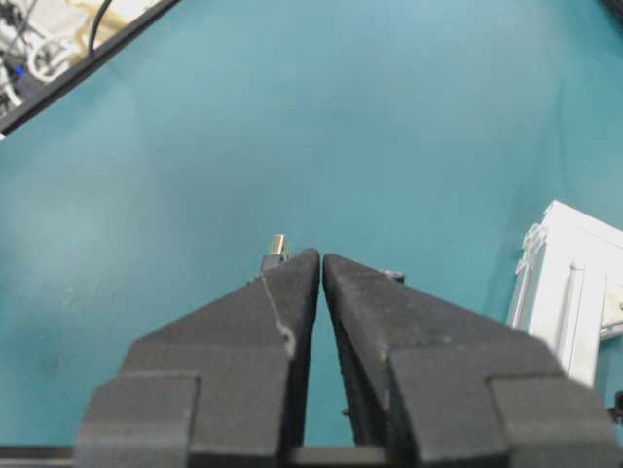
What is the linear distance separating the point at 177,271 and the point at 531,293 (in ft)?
0.49

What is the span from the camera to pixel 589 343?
258 millimetres

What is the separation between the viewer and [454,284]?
290mm

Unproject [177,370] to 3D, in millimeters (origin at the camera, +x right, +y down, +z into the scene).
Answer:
(-15, 15, 74)

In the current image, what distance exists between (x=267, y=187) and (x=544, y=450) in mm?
250

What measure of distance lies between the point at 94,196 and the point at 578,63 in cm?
34.2

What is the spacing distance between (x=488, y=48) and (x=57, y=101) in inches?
10.98

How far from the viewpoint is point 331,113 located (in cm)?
35.0

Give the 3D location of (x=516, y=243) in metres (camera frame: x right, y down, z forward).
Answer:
(0.104, 0.000, 0.315)

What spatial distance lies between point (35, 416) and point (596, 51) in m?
0.43

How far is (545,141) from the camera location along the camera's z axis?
0.37 m

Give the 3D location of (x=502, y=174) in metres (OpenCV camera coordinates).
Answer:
(0.107, -0.038, 0.347)

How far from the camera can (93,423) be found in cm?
6.6

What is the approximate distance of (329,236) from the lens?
0.961ft

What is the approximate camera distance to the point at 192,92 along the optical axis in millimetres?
337

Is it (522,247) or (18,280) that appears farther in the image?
(522,247)

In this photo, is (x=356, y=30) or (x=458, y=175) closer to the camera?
(x=458, y=175)

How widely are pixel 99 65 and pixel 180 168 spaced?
8.4cm

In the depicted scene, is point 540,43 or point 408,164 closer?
point 408,164

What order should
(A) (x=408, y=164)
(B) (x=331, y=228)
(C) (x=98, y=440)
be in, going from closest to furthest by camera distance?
(C) (x=98, y=440) → (B) (x=331, y=228) → (A) (x=408, y=164)

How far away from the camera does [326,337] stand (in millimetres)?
257

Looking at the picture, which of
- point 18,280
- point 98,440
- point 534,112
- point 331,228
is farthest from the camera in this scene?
point 534,112

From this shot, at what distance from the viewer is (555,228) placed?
285 millimetres
